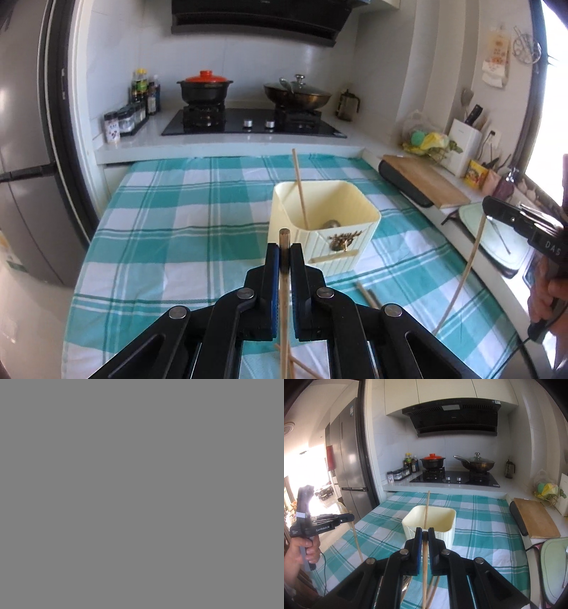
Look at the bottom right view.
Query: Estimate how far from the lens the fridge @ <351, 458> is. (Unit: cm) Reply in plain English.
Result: The fridge @ <351, 458> appears at a camera distance of 90.6 centimeters.
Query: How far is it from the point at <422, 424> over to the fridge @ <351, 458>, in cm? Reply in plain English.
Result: The distance of the point at <422, 424> from the fridge @ <351, 458> is about 84.1 centimeters.
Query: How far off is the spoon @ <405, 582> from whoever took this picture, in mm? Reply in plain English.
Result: From where the picture was taken, the spoon @ <405, 582> is about 245 millimeters away.
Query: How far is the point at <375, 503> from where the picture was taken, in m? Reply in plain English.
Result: From the lens, the point at <375, 503> is about 1.019 meters away.
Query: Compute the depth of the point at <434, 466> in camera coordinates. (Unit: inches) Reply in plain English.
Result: The range from the camera to the point at <434, 466> is 37.8 inches.
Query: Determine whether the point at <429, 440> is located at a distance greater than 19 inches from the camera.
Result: Yes.
